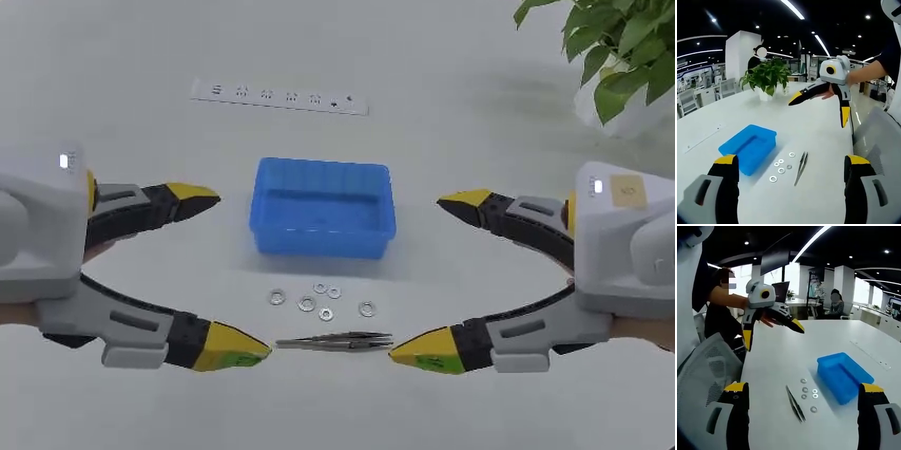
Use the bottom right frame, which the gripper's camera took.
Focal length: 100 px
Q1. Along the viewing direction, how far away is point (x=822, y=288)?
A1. Approx. 94.4 in

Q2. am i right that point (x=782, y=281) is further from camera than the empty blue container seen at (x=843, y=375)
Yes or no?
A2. Yes

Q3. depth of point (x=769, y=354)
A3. Approx. 16.8 in

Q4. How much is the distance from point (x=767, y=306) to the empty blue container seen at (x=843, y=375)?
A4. Approx. 13.3 in

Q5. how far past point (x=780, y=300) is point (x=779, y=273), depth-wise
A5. Approx. 110.3 in

